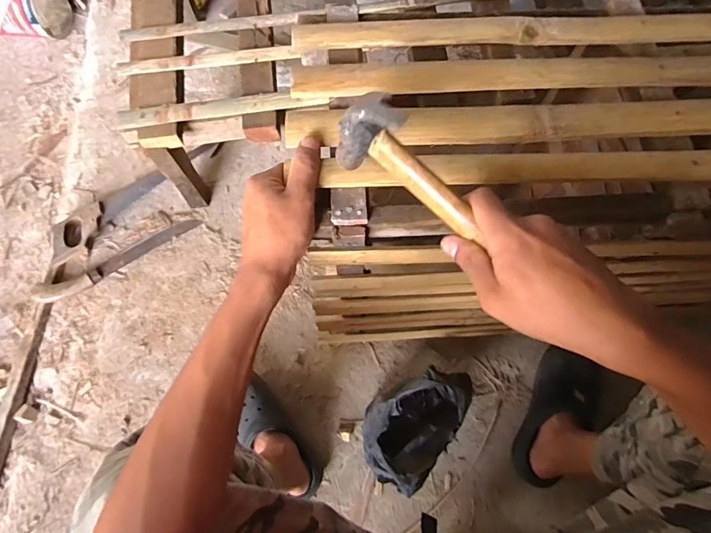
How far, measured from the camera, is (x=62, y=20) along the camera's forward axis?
1214 millimetres

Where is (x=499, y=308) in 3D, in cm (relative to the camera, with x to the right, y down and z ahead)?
(9.9, 2.9, 30.3)

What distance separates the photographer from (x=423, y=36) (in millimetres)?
432

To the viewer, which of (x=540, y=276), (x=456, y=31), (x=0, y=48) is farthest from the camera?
(x=0, y=48)

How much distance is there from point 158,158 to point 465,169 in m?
0.65

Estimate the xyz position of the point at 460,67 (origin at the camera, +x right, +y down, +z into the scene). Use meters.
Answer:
(0.100, -0.189, 0.417)

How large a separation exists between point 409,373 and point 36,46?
1.34 m

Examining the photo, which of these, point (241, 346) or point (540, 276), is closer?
point (540, 276)

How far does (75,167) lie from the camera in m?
1.07

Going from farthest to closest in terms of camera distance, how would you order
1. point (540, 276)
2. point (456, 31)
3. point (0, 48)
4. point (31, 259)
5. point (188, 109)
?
point (0, 48) → point (31, 259) → point (188, 109) → point (456, 31) → point (540, 276)

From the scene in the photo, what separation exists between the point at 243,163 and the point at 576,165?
0.81 meters

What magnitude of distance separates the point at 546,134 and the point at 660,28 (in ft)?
0.58

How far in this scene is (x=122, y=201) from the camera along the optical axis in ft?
3.30

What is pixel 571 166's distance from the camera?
0.39 metres

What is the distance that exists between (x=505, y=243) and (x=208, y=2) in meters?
1.21

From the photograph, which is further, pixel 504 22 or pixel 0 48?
pixel 0 48

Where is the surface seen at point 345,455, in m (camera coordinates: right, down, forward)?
(-0.020, 0.367, 0.855)

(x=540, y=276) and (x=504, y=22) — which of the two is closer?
(x=540, y=276)

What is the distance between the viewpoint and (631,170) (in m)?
0.39

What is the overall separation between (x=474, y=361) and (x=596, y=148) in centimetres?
50.4

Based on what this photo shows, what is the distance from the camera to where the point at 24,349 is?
0.92 m

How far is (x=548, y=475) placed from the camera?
779mm

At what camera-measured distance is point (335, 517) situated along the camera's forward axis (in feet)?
1.61
